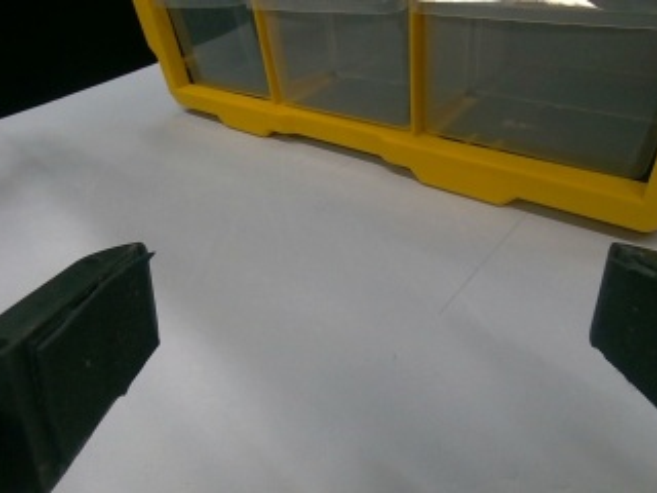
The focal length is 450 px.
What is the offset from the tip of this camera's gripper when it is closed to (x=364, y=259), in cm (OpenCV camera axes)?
(0.7, 0.0, 10.9)

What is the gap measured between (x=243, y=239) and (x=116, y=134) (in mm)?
221

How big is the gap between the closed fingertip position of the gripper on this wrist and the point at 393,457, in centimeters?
7.0

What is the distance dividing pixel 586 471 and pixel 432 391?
0.051m

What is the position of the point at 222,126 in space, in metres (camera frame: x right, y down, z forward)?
(-0.089, -0.101, 0.377)

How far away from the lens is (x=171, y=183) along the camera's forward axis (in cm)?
31.0

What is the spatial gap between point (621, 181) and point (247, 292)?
0.179m

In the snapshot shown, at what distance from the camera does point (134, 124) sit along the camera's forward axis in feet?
1.337

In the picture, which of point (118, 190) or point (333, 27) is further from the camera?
point (118, 190)

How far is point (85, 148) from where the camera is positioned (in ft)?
1.238

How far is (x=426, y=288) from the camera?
0.656 feet

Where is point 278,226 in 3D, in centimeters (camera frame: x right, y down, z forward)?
(-2.8, -1.1, 25.3)

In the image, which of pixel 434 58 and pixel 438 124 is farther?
pixel 438 124

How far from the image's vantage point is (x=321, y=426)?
156 millimetres

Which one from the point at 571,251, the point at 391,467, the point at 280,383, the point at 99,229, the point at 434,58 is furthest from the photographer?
the point at 99,229

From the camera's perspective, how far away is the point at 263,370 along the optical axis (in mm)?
177

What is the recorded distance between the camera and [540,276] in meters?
0.196

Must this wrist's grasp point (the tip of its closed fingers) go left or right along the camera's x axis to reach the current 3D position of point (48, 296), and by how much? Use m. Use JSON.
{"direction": "left", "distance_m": 0.053}

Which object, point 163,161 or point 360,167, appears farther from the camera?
point 163,161

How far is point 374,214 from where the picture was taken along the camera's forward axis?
25.0 cm

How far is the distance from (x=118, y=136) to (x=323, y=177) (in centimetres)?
21.2

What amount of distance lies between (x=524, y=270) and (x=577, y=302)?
0.087 ft

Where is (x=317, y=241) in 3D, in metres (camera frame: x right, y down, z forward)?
(-0.006, -0.003, 0.237)

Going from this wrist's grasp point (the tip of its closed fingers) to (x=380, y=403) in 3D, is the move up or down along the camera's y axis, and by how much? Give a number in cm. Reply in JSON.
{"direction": "down", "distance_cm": 5.0}

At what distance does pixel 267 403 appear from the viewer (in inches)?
6.50

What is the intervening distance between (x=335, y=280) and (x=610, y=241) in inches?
5.16

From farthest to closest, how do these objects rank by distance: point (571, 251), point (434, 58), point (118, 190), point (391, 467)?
point (118, 190), point (434, 58), point (571, 251), point (391, 467)
